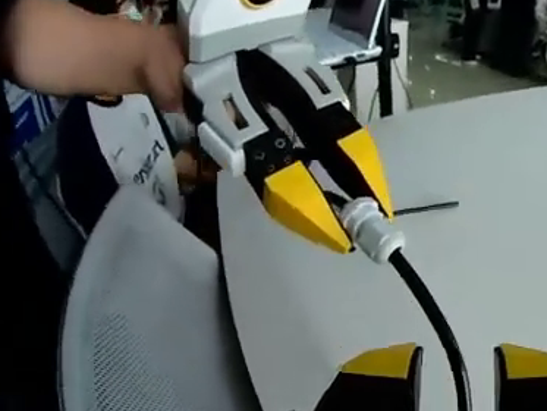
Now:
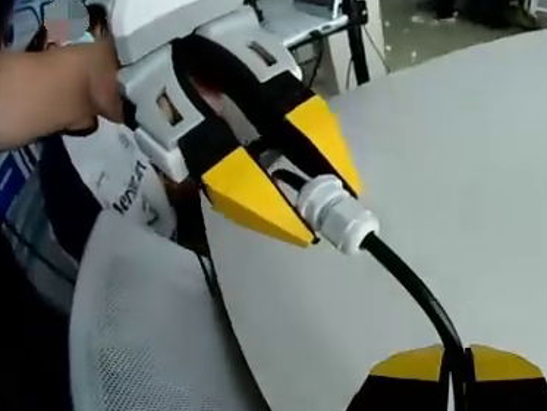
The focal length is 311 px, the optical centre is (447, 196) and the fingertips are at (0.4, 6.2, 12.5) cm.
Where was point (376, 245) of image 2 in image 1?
[399, 260]
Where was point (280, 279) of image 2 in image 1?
[283, 274]
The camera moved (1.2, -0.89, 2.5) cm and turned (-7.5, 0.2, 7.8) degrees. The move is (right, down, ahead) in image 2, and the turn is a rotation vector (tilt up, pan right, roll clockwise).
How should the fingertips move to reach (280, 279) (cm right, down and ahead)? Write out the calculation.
Match in image 1: (283, 274)
Lens distortion: too large to triangulate
Depth by eye ≈ 28.4 cm
Right of the camera ≈ -17.5 cm
Down from the camera ≈ 8.7 cm
Offset = (right, down, depth) - fingertips = (-17.5, 8.7, 28.4) - (0.4, 6.2, 12.5) = (-17.9, 2.5, 15.9) cm
Would the fingertips close on that exact spot? no
